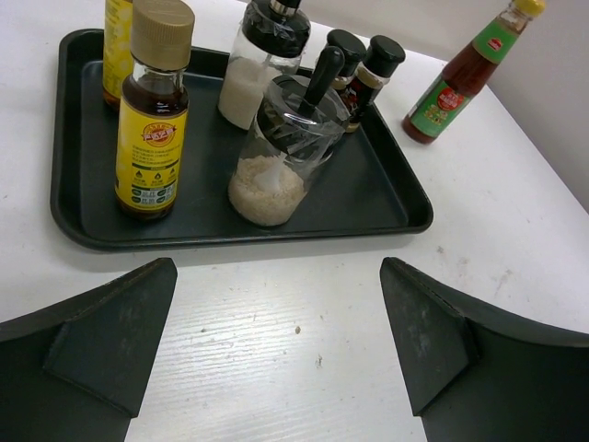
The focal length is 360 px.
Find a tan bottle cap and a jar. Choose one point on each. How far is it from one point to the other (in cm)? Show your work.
Tan bottle cap: pixel (162, 27), depth ≈ 16.2 cm
Jar: pixel (274, 29), depth ≈ 29.0 cm
Gap across the image ≈ 8.3 cm
Depth gap = 29.0 − 16.2 = 12.8 cm
Straight-line distance = √(gap across the image² + depth gap²) = √(8.3² + 12.8²) = 15.3 cm
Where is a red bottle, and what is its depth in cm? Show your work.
Pixel: (465, 75)
Opposite edges: (459, 52), (488, 79)
Size in pixels = √((488 − 459)² + (79 − 52)²) = 40 px
Physical size ≈ 4.7 cm
Depth = focal length × physical size / size in pixels = 360 × 4.7 / 40 = 42.3 cm
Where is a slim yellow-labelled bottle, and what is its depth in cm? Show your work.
Pixel: (154, 100)
Opposite edges: (121, 106), (187, 112)
Size in pixels = √((187 − 121)² + (112 − 106)²) = 66 px
Physical size ≈ 3.6 cm
Depth = focal length × physical size / size in pixels = 360 × 3.6 / 66 = 19.6 cm
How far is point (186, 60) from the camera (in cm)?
18.3
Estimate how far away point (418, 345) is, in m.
0.108
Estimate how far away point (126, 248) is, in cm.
23.5
